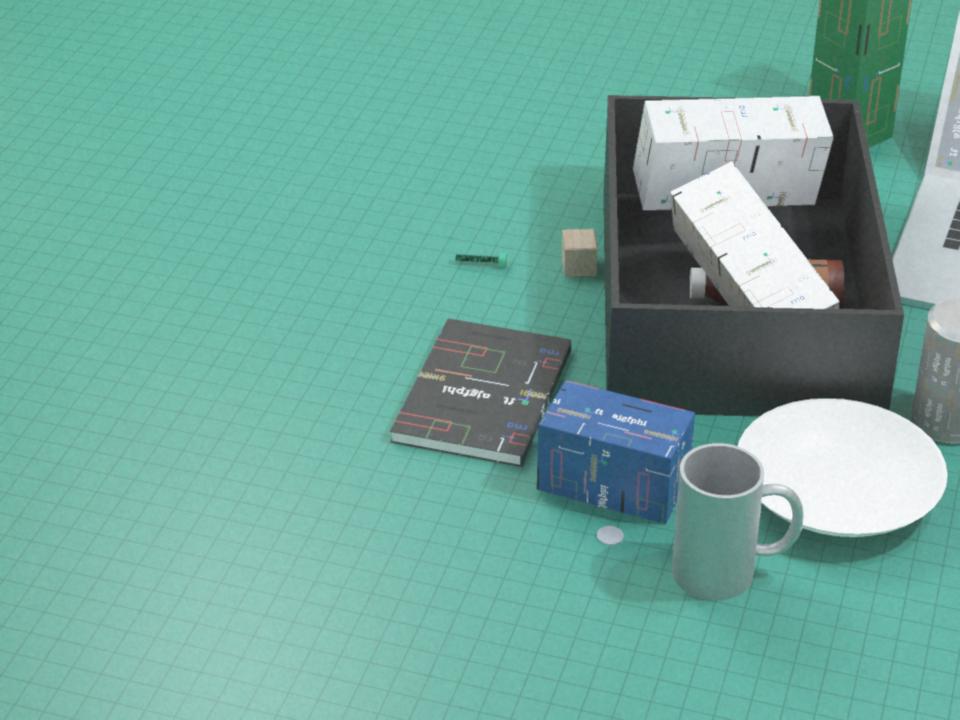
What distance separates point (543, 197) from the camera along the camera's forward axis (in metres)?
2.181

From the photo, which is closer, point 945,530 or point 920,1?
point 945,530

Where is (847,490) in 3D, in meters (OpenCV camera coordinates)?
(0.324, 0.115, 1.793)

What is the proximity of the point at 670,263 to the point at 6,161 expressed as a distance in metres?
0.744

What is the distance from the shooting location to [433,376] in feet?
6.258

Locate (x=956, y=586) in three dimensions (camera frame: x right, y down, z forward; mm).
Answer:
(399, 190, 1701)

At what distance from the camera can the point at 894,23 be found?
217.8 cm

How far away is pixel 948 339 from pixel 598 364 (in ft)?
1.116

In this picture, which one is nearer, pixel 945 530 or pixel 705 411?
pixel 945 530

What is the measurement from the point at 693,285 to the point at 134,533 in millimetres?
602

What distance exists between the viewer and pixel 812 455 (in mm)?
1831

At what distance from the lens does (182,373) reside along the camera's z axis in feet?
6.342

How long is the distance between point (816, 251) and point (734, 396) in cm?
29.1

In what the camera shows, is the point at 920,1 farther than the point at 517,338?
Yes

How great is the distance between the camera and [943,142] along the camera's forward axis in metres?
2.187

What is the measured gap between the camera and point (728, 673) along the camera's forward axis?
1.621 meters

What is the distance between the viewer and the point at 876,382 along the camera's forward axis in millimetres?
1852
